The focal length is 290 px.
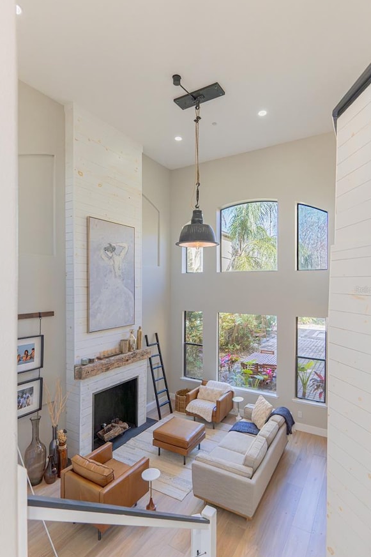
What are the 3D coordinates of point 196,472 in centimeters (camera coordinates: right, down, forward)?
(14, 237, 344)

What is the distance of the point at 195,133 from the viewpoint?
526 centimetres

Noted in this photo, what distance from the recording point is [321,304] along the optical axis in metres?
5.29

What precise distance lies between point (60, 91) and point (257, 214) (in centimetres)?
407

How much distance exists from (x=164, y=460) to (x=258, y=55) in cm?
567

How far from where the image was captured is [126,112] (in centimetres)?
468

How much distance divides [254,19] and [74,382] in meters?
4.99

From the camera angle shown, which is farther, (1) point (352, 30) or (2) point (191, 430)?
(2) point (191, 430)

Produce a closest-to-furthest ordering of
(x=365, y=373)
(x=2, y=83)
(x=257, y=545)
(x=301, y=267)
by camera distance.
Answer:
1. (x=2, y=83)
2. (x=365, y=373)
3. (x=257, y=545)
4. (x=301, y=267)

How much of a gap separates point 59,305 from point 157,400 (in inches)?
113

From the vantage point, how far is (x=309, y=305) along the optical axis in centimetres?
542

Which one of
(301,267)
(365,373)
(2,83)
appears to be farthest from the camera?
(301,267)

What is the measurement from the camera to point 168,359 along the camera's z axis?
6.99m

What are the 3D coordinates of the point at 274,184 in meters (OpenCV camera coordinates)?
(1.79, -1.87, 5.87)

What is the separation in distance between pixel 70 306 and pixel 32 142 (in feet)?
7.79

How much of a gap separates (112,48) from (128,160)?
2.20 meters

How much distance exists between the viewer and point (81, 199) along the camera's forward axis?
4558 millimetres

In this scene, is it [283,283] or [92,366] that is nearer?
[92,366]

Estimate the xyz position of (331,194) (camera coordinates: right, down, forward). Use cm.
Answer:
(263, -150, 528)

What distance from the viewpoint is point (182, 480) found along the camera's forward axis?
157 inches

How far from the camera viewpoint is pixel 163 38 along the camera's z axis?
323 centimetres

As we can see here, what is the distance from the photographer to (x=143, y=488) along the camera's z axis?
349cm

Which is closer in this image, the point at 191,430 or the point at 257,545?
the point at 257,545
